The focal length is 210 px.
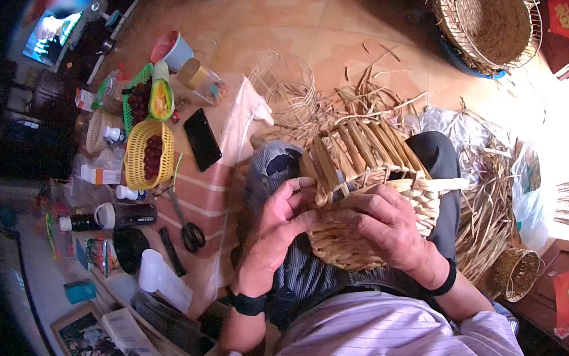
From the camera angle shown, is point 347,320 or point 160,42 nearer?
point 347,320

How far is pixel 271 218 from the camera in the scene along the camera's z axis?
296 millimetres

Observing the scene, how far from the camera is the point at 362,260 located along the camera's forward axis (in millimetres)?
355

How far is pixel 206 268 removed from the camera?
547 millimetres

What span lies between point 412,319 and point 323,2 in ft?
4.32

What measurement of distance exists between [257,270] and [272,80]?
982mm

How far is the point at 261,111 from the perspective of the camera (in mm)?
598

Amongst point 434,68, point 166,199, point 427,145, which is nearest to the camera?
point 427,145

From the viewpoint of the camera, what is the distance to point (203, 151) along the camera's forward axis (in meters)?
0.52

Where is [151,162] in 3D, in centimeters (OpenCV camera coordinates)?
(-40.9, -4.5, 55.9)

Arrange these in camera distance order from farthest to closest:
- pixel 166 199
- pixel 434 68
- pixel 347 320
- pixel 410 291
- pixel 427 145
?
pixel 434 68 → pixel 166 199 → pixel 427 145 → pixel 410 291 → pixel 347 320

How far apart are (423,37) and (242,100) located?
37.34 inches

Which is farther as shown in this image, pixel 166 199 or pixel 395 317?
pixel 166 199

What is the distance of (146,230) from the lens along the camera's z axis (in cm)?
56.6

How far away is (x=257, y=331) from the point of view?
0.916 feet

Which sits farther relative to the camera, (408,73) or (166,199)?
(408,73)

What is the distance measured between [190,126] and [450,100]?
1.04m

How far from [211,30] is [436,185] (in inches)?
56.31

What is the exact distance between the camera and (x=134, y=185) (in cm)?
53.4

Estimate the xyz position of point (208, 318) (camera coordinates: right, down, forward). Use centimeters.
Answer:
(-26.2, 45.4, 55.3)

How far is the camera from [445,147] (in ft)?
1.13

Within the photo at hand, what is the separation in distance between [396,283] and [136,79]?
0.97 meters

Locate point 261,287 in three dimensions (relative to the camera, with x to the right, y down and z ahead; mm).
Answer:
(-37, 162, 286)
